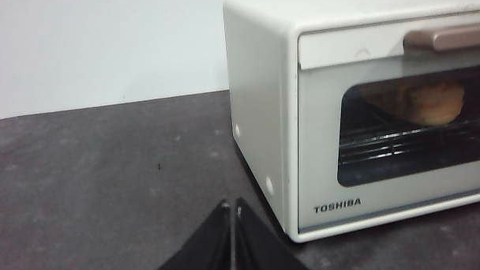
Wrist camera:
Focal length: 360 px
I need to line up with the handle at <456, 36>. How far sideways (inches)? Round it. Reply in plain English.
Taken left-right from the claw, the handle at <456, 36> is located 5 in right.

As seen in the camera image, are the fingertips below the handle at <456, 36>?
Yes.

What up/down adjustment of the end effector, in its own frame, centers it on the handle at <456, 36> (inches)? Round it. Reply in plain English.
The TCP, moving up or down in the gripper's frame to center on the handle at <456, 36>, needs to go 2 in up.

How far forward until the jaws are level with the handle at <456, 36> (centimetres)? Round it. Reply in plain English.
The gripper's remaining advance to be level with the handle at <456, 36> is 11 cm.

